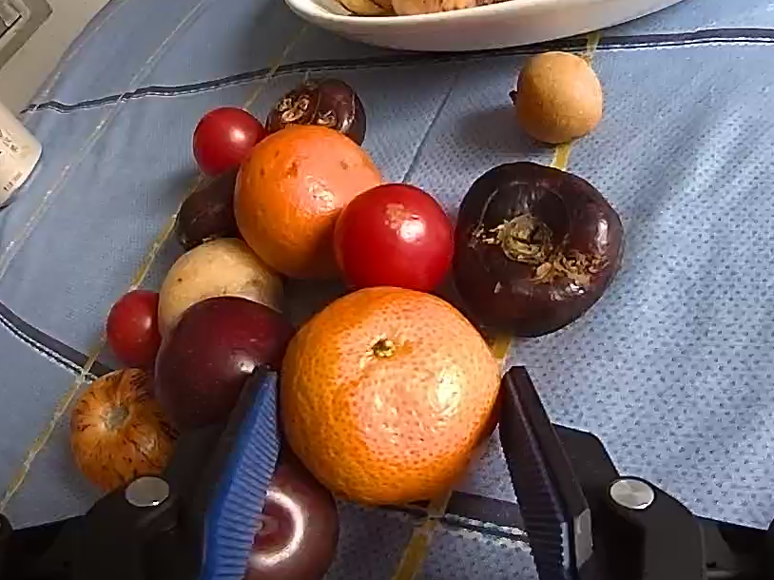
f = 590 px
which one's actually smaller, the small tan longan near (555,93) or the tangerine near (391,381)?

the small tan longan

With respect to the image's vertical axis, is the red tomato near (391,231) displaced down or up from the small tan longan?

down

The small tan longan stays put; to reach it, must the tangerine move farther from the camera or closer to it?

farther

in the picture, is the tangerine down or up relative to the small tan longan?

down

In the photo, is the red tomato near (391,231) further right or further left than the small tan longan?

left

